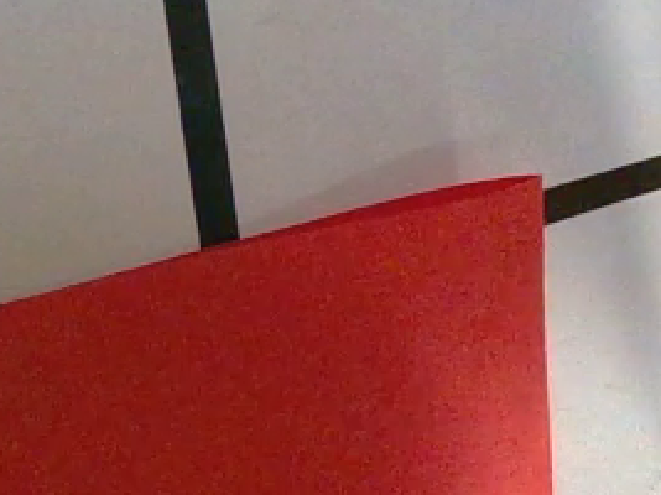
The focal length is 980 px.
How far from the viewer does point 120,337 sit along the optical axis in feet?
0.251

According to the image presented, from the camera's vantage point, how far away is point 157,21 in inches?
3.05

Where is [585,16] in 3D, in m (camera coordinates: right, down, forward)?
(0.027, -0.025, 0.108)

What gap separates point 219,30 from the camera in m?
0.081

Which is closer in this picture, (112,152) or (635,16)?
(112,152)

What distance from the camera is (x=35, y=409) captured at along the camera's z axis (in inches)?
2.87

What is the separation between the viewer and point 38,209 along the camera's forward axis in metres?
0.073

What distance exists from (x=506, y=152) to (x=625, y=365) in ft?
0.112

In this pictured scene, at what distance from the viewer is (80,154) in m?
0.075

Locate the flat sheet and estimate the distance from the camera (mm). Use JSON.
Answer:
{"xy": [33, 491], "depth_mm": 74}

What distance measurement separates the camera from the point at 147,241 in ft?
0.259

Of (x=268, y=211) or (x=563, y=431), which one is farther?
(x=563, y=431)

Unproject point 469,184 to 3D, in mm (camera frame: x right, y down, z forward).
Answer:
(14, -6, 100)

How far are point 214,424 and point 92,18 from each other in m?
0.034

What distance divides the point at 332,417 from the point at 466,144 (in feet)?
0.101

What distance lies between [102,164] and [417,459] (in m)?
0.043

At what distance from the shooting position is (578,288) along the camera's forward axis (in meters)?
0.113
